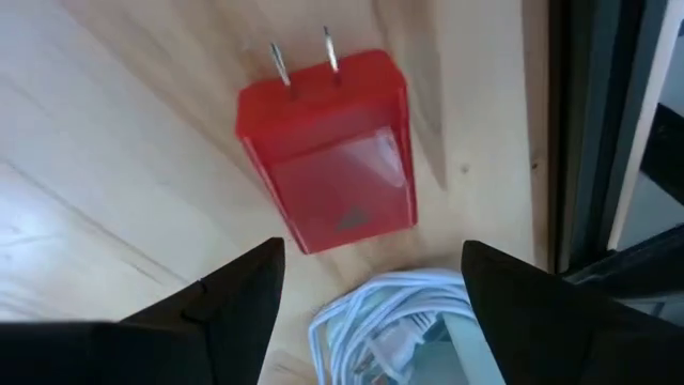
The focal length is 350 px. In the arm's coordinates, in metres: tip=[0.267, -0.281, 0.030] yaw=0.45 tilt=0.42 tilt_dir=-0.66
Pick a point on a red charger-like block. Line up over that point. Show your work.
Red charger-like block: pixel (322, 129)
Spot straight below the gripper: (367, 228)
Gap right in the image ~ -0.014 m
Gap up in the image ~ 0.039 m
Image right, in the arm's axes = (cos(yaw), sin(yaw)) = (cos(0.45), sin(0.45)) = (0.900, 0.435)
Image up, in the arm's axes = (-sin(yaw), cos(yaw)) = (-0.435, 0.900)
Move = gap right * image right + gap up * image up = -0.014 * (0.900, 0.435) + 0.039 * (-0.435, 0.900) = (-0.030, 0.029) m
Goal = tip + move = (0.267, -0.281) + (-0.030, 0.029) = (0.237, -0.252) m
Distance to move = sqrt((-0.030)**2 + 0.029**2) = 0.042 m
Lined up already (within 0.02 m)? 0.042 >= 0.02, so no
